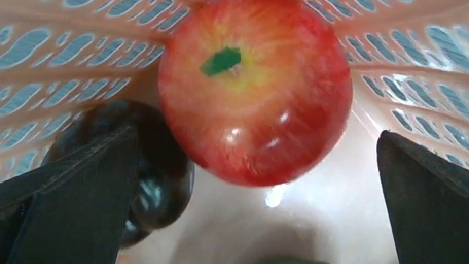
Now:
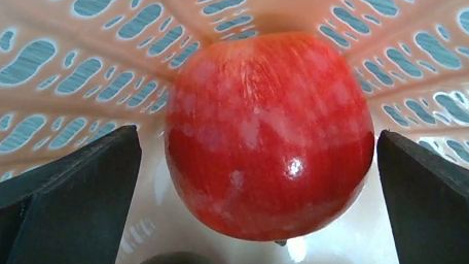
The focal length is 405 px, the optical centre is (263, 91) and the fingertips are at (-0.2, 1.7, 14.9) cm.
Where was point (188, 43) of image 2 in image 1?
[178, 10]
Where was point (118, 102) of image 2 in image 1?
[110, 63]
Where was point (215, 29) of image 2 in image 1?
out of view
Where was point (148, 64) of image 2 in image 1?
[138, 31]
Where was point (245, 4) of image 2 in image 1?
out of view
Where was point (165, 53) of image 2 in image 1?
[154, 20]
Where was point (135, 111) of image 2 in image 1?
[126, 68]
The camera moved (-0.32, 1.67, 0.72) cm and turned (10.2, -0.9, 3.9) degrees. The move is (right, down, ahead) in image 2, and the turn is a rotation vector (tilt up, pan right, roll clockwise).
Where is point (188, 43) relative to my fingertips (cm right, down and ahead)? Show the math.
Same point in image 1: (178, 10)
Lens distortion: small
Corrected for the turn = (178, 10) rotated by (-10.2, 0.9, -3.9) degrees = (183, 89)
Disparity in y = 89 - 43 = 46 px
Pixels from centre = 89 - 91 = -2 px
Depth = (focal length * move down - pixels from centre * move ahead) / disparity = (405 * 1.67 - (-2) * 0.72) / 46 = (676.35 - (-1.44)) / 46 = 677.79 / 46 = 14.7 cm
Right of the camera = (x - centre x) * depth / focal length = (188 - 263) * 14.7 / 405 = -2.7 cm
Down from the camera = (y - centre y) * depth / focal length = (43 - 91) * 14.7 / 405 = -1.7 cm
From the fingertips = (right, down, depth) - fingertips = (-2.7, -1.7, 14.7) - (-0.2, 1.7, 14.9) = (-2.5, -3.4, -0.2) cm
Between the fingers? no
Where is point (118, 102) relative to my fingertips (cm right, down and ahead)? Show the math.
Same point in image 1: (110, 63)
Lens distortion: small
Corrected for the turn = (110, 63) rotated by (-10.2, 0.9, -3.9) degrees = (117, 146)
Disparity in y = 146 - 102 = 44 px
Pixels from centre = 146 - 91 = 55 px
Depth = (focal length * move down - pixels from centre * move ahead) / disparity = (405 * 1.67 - 55 * 0.72) / 44 = (676.35 - 39.6) / 44 = 636.75 / 44 = 14.5 cm
Right of the camera = (x - centre x) * depth / focal length = (118 - 263) * 14.5 / 405 = -5.2 cm
Down from the camera = (y - centre y) * depth / focal length = (102 - 91) * 14.5 / 405 = 0.4 cm
From the fingertips = (right, down, depth) - fingertips = (-5.2, 0.4, 14.5) - (-0.2, 1.7, 14.9) = (-5.0, -1.3, -0.4) cm
Between the fingers? maybe
